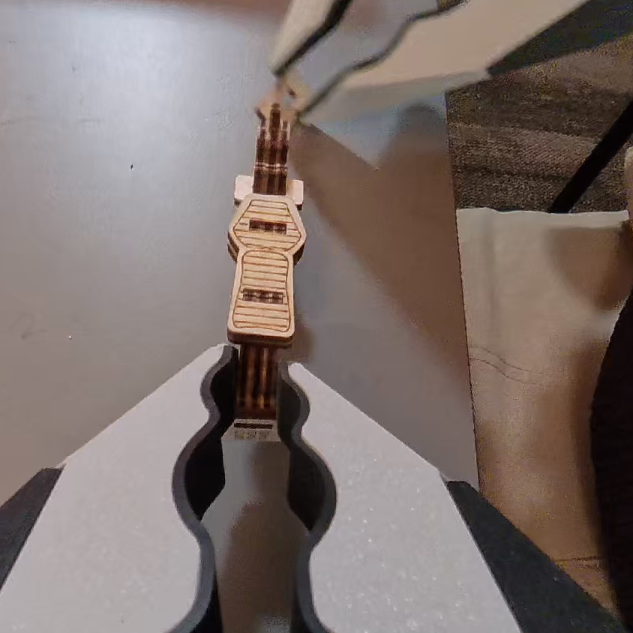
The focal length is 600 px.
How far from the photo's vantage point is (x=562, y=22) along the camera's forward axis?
18.8cm

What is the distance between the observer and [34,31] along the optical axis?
0.237m

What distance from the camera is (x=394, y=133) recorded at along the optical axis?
0.240 m

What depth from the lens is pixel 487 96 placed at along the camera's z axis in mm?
1383

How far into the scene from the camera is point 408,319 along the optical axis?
200 millimetres

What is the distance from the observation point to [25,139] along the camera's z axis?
21.1 centimetres

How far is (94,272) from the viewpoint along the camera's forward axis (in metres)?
0.189
